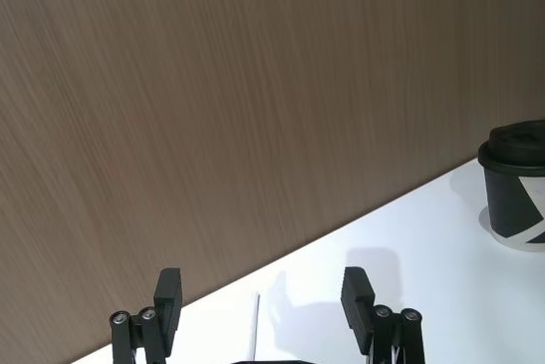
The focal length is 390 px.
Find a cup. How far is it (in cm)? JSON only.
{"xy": [524, 154], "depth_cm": 33.1}
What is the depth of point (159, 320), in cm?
16.0
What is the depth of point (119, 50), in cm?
33.2
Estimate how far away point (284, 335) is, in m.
0.356
